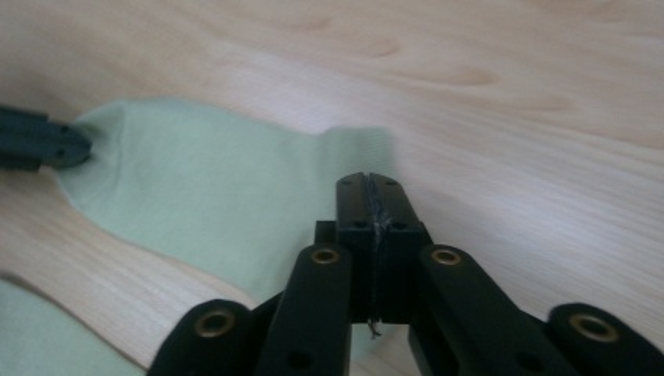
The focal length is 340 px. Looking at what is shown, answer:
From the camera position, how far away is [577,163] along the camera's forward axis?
15.0cm

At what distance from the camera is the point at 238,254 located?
15.6 centimetres

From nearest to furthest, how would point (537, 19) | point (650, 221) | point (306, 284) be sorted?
point (306, 284), point (650, 221), point (537, 19)

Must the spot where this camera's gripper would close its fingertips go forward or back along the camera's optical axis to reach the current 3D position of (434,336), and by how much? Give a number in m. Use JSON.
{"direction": "back", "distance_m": 0.042}

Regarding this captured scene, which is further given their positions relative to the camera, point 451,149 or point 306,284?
point 451,149

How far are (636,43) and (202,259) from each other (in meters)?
0.232

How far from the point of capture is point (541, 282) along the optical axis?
138 mm

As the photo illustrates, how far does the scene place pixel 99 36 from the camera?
0.669ft

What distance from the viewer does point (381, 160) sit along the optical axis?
16.1 cm

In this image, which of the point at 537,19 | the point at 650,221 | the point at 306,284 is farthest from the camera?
the point at 537,19

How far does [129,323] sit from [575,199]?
0.205 metres

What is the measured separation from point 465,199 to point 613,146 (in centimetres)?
7.0

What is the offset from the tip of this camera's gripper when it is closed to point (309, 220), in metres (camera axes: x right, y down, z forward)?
(-0.019, 0.006, 0.044)

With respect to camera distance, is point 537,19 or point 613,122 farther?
point 537,19

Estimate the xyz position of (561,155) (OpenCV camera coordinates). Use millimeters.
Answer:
(104, -15, 152)

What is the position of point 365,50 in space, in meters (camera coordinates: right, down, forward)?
(0.019, -0.073, 0.180)

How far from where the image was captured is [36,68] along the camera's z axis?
20.2 cm

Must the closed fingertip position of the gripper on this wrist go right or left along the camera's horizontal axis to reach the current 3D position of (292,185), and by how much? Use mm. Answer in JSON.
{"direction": "left", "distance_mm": 27}

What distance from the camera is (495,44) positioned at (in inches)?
6.79

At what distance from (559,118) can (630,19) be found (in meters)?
0.067

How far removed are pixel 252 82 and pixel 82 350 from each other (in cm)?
14.9

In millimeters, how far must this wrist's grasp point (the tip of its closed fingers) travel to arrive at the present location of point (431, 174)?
60

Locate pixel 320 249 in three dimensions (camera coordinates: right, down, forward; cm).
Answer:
(-0.2, 1.4, 7.9)

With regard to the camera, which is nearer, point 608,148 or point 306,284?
point 306,284

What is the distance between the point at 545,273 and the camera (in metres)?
0.139

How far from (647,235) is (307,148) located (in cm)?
15.0

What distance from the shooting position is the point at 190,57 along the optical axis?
19.2 cm
